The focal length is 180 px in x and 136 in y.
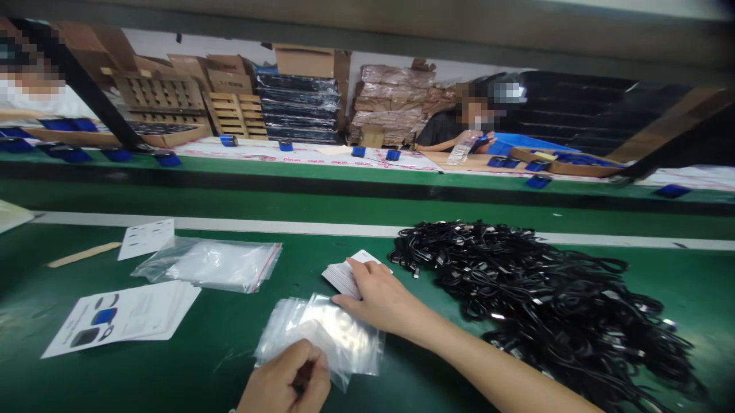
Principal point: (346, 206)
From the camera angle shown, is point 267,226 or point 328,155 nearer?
point 267,226

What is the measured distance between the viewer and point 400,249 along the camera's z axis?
1.151 feet

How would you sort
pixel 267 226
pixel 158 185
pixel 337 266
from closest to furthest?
pixel 337 266 < pixel 267 226 < pixel 158 185

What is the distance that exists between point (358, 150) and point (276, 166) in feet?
1.210

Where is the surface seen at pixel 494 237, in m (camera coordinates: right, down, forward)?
(0.285, 0.080, 0.347)

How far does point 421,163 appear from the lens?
800 mm

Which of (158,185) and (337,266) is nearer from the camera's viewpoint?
(337,266)

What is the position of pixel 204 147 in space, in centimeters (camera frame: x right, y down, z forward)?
(-60.8, -33.1, 76.2)

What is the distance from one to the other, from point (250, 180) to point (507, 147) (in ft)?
5.179

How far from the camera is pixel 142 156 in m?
0.609

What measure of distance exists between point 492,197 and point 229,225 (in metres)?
0.911

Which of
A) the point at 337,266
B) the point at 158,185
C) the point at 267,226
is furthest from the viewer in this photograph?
the point at 158,185

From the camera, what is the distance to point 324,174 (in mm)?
690

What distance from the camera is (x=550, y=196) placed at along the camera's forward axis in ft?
2.273

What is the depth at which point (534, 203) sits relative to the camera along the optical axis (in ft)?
2.322

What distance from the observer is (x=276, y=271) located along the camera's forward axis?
0.307m

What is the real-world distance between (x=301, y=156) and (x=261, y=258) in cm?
60.8

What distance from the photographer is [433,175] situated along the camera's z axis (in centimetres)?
74.5

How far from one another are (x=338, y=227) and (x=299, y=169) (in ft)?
1.351

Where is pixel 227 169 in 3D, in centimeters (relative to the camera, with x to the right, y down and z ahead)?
(-44.3, -17.9, 66.3)

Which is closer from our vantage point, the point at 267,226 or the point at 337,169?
the point at 267,226

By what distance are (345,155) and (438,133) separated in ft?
2.105

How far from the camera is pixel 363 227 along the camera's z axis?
1.344 feet
